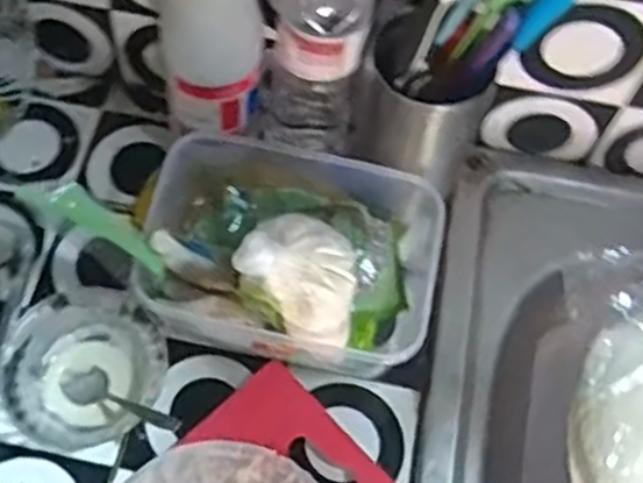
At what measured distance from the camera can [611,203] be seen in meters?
0.694

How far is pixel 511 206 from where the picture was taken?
68.3 cm

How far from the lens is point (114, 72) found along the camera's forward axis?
718mm

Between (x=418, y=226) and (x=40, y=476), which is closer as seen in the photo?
(x=40, y=476)

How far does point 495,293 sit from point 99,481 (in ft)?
1.053

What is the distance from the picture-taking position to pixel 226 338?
22.47 inches

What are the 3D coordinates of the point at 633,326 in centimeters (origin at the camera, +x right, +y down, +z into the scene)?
(20.7, 5.6, 57.0)

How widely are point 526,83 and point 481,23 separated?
3.92 inches

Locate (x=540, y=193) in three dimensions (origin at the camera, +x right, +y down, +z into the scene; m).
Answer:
(0.178, -0.039, 0.691)

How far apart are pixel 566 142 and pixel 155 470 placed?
16.03 inches

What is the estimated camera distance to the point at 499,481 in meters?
0.683

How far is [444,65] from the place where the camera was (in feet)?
1.867

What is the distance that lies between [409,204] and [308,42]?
6.96 inches

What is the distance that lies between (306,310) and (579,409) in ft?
0.626

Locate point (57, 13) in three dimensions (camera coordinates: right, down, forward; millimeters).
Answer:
(-217, -187, 670)

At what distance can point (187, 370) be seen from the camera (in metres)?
0.612

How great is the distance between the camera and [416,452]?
1.925ft

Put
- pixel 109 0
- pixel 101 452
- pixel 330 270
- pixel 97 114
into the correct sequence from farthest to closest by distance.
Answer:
pixel 97 114
pixel 109 0
pixel 101 452
pixel 330 270

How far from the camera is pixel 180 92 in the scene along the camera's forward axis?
2.001ft

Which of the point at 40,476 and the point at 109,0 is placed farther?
the point at 109,0

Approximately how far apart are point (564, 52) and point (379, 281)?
0.210m

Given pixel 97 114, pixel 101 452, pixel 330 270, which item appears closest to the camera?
pixel 330 270

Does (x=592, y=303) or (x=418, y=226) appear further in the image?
(x=418, y=226)
